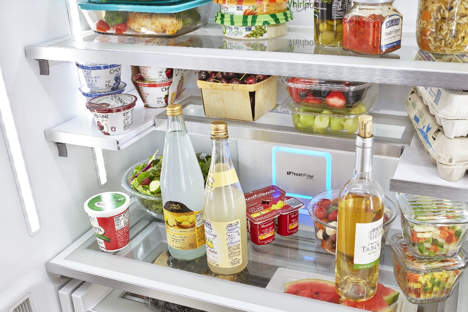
> Tell me whether the egg carton at (x=455, y=148) is closer to the camera than the glass bowl of fruit at (x=329, y=215). (yes/no)
Yes
> Which is the far one, the spot at (x=84, y=183) or the tall glass bottle at (x=359, y=223)?
The spot at (x=84, y=183) is the farther one.
> What depth would a depth sensor at the camera report for the spot at (x=317, y=297)?
I'd say 4.4ft.
> Compute the depth of the spot at (x=177, y=175) in camera coordinates.
The spot at (x=177, y=175) sits about 4.7ft away.
